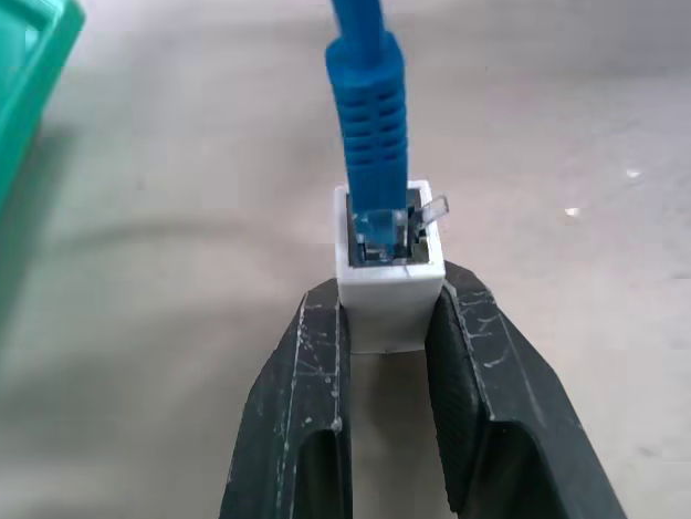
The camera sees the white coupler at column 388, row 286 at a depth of 8 centimetres.
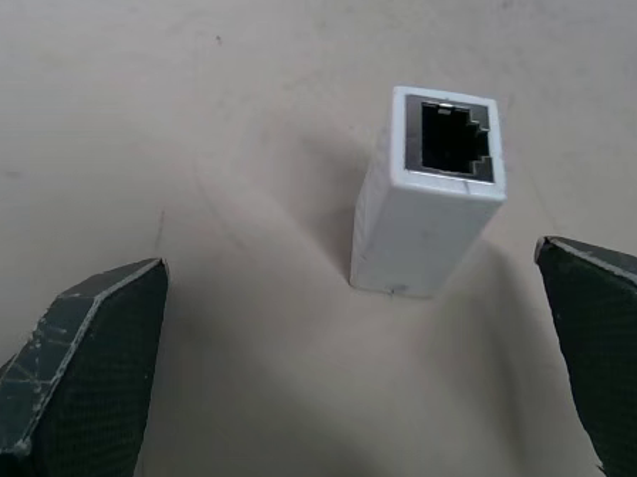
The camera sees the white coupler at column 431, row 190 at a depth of 8 centimetres.
